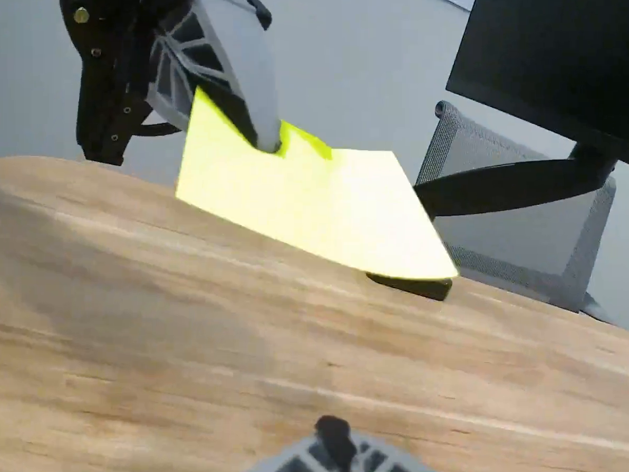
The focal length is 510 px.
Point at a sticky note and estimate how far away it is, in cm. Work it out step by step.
Pixel: (344, 205)
Opposite edges: (184, 149), (435, 230)
Size in the image = √((435 − 184)² + (230 − 149)²) = 264 px
Actual size ≈ 7.5 cm
Depth = focal length × actual size / size in the image = 510 × 7.5 / 264 = 14.5 cm
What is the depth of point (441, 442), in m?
0.337
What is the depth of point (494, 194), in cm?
53.0
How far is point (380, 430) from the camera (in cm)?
32.4
